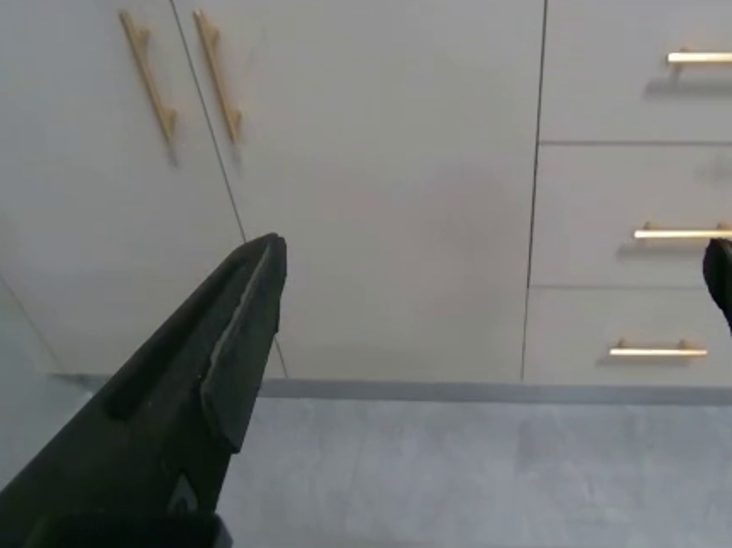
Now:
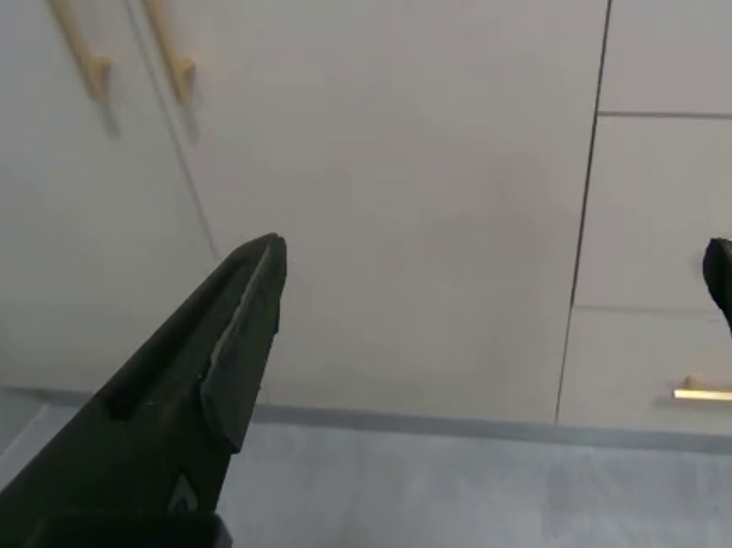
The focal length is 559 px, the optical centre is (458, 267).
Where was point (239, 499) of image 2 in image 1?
[264, 459]
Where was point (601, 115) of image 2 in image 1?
[541, 143]
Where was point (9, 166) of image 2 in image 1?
[87, 190]
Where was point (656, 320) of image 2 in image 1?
[592, 295]
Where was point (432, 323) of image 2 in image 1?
[421, 304]
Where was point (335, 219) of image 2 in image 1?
[346, 225]
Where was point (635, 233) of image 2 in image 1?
[571, 229]
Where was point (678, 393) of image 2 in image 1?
[613, 351]
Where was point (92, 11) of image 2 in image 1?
[167, 76]
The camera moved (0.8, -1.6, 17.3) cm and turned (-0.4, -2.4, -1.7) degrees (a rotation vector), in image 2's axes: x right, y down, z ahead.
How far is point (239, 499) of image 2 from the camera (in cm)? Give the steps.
Same point in image 1: (264, 459)
Lens distortion: small
Corrected for the turn = (264, 459) rotated by (0.4, 2.4, 1.7) degrees = (285, 447)
Disparity in y = 447 - 499 = -52 px
Pixels from centre = 447 - 267 = 180 px
Depth = (focal length * move down - pixels from centre * move ahead) / disparity = (559 * (-1.6) - 180 * 17.3) / (-52) = (-894.4 - 3114) / (-52) = -4008.4 / (-52) = 77.1 cm
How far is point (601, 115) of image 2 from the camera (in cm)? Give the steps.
Same point in image 1: (541, 143)
Lens distortion: small
Corrected for the turn = (541, 143) rotated by (0.4, 2.4, 1.7) degrees = (569, 141)
Disparity in x = 569 - 601 = -32 px
Pixels from centre = 569 - 458 = 111 px
Depth = (focal length * move right - pixels from centre * move ahead) / disparity = (559 * 0.8 - 111 * 17.3) / (-32) = (447.2 - 1920.3) / (-32) = -1473.1 / (-32) = 46.0 cm
